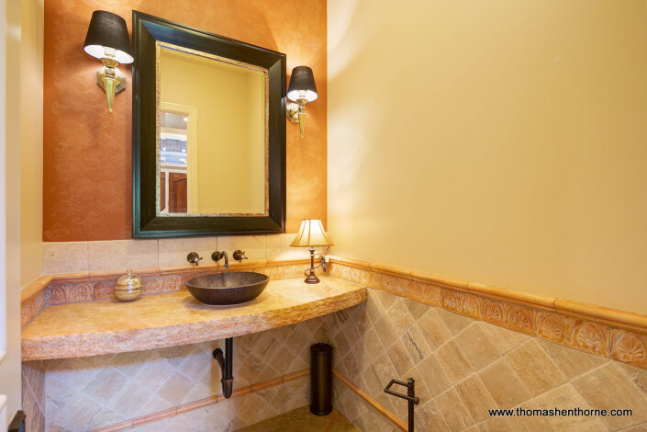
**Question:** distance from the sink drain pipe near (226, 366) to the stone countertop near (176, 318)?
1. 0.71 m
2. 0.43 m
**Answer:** 2

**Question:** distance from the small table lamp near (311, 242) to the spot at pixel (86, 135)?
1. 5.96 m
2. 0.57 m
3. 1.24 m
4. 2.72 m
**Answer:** 3

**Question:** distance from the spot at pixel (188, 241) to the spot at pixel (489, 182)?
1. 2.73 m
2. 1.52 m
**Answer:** 2

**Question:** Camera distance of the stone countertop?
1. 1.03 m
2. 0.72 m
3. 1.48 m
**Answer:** 3

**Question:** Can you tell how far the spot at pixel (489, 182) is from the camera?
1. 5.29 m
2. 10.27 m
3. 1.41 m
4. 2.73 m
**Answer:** 3

